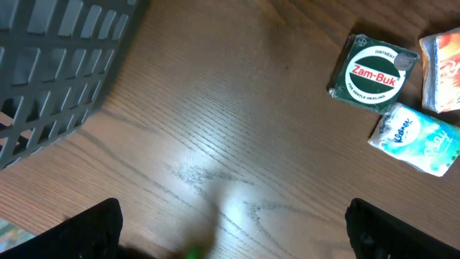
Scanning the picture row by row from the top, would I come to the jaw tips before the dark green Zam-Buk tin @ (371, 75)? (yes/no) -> No.
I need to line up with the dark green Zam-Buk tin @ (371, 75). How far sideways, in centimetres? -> 13.8 centimeters right or so.
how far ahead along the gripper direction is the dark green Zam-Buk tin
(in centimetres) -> 15.8 centimeters from the fingertips.
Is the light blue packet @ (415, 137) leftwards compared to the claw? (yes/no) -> no
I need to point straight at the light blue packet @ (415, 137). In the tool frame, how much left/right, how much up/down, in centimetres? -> Shift 18.6 centimeters right and 3.7 centimeters down.
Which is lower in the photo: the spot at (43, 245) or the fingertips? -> The spot at (43, 245) is lower in the photo.
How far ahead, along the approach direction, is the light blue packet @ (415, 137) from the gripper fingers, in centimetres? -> 13.5 centimeters or so.
